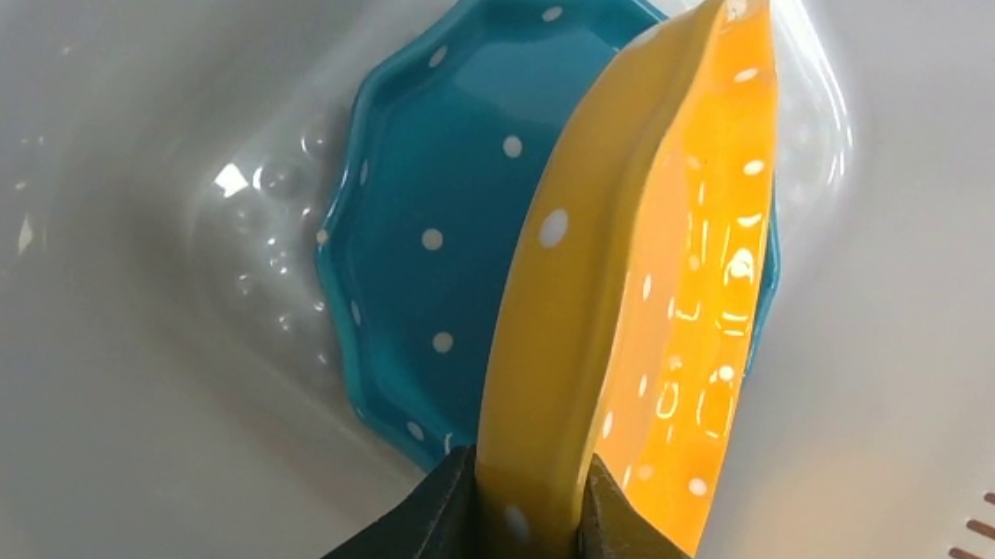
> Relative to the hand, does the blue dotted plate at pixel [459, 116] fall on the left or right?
Left.
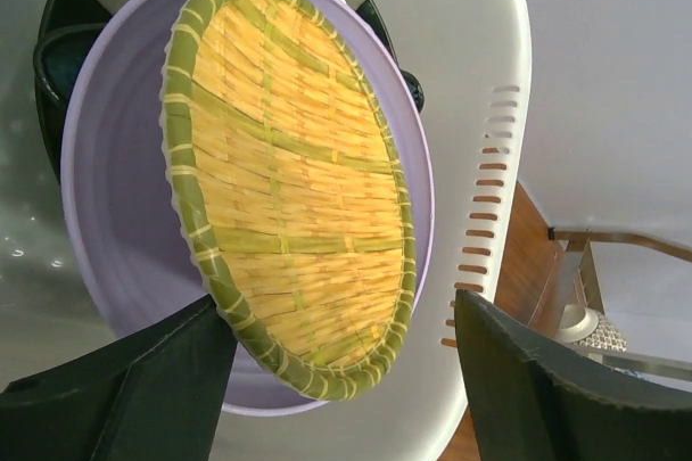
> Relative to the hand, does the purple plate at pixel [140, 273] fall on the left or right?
Left.
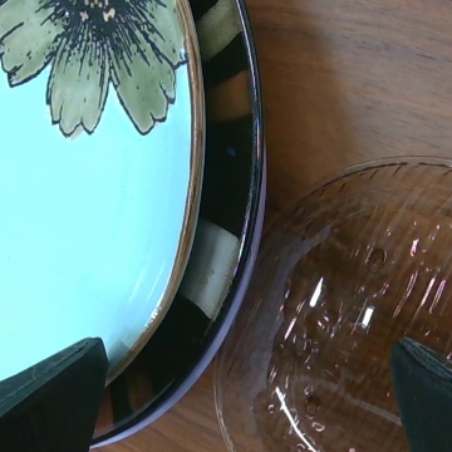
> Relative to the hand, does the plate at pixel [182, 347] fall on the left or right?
Left.
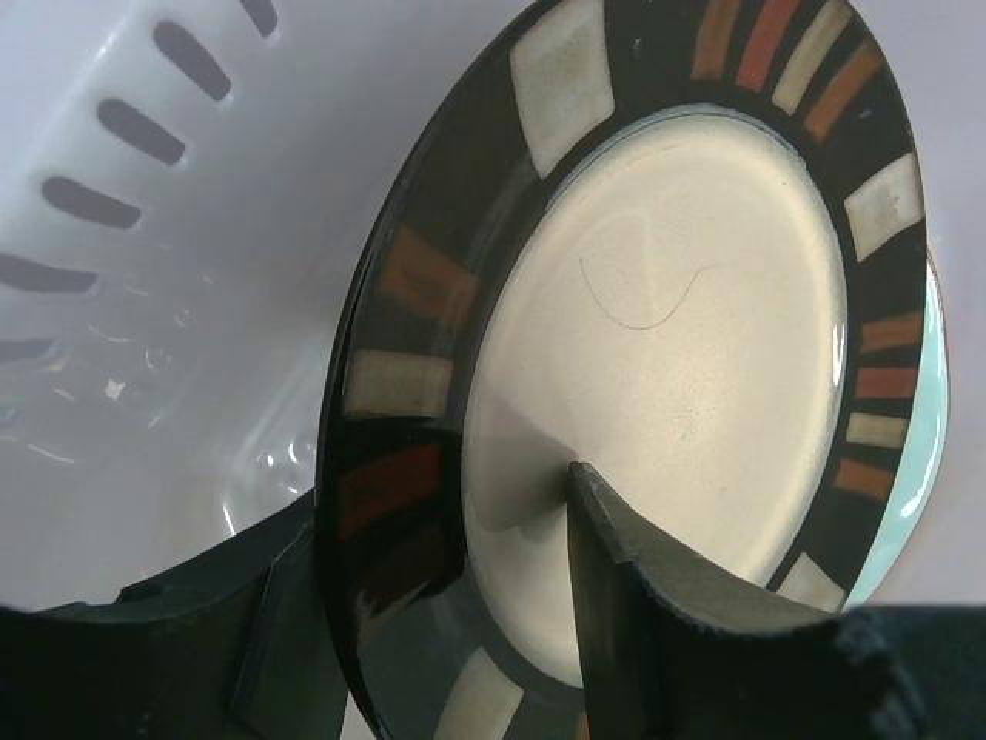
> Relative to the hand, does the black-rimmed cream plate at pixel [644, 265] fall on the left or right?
Right.
